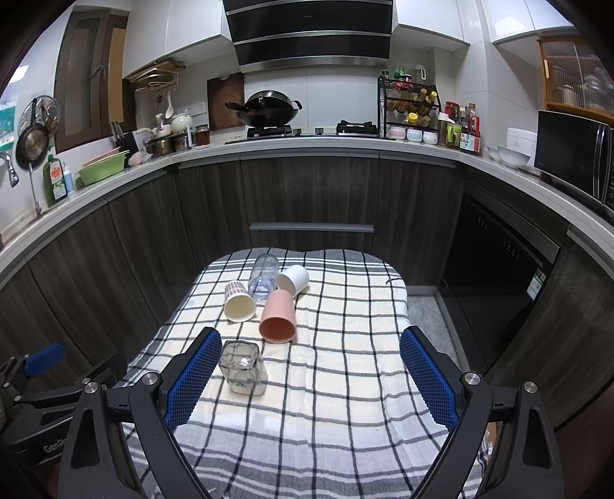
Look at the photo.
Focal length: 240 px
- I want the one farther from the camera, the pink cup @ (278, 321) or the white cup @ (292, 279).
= white cup
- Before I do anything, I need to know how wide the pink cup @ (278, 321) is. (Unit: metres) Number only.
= 0.067
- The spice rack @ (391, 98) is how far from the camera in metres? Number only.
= 0.993
